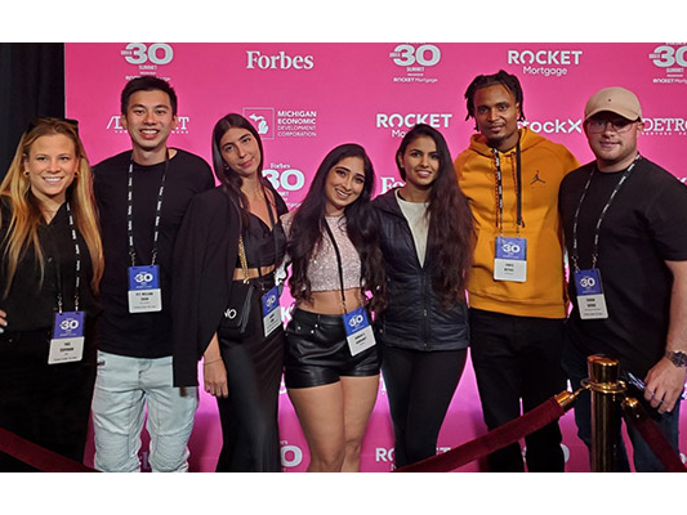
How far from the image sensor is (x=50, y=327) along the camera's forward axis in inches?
110

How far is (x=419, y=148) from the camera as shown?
291cm

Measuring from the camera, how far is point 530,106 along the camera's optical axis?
323 cm

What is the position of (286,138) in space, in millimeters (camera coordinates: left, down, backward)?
(280, -588, -3173)

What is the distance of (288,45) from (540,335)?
1.82 meters

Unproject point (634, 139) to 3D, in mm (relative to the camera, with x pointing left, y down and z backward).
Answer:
(-1241, -503, -2757)

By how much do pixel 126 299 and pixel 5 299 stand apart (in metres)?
0.49

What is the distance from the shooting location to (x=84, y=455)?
3073 millimetres

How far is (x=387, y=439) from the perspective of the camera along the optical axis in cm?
340

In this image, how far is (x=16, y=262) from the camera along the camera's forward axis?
2724mm

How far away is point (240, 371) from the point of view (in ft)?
9.37

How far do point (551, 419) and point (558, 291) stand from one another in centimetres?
77

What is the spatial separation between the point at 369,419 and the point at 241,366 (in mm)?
743

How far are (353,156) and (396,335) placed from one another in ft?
2.74

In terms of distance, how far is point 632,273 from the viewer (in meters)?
2.70

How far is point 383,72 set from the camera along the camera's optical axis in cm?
318

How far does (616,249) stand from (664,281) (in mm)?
235

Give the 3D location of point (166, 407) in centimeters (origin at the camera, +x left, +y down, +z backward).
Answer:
(81, 69, -294)
